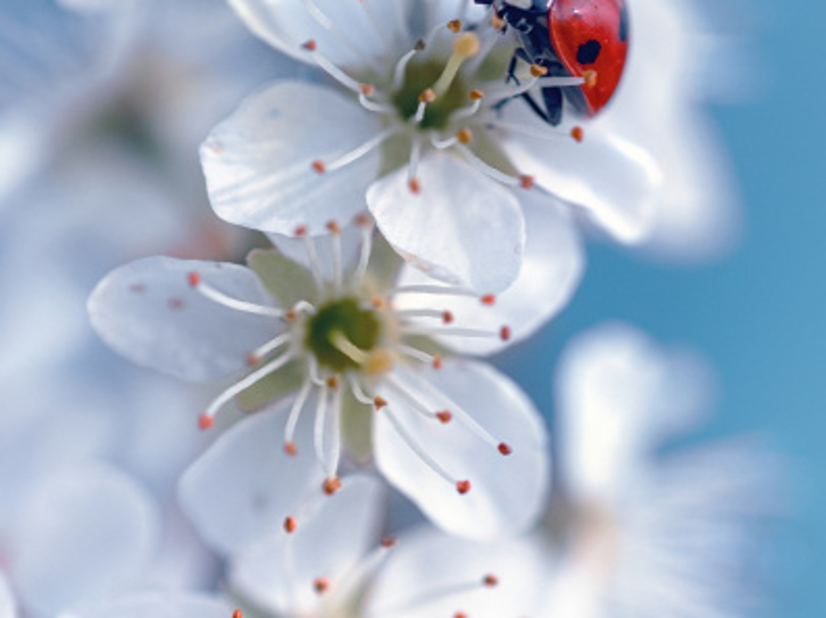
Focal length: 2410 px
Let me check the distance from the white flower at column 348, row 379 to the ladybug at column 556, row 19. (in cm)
1.2cm
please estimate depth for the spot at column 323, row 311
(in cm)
7.4cm
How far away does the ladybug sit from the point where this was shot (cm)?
7.1cm
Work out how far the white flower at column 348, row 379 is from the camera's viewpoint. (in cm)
7.4cm
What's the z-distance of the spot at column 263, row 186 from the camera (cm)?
7.1cm
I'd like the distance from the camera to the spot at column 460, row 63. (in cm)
7.3cm
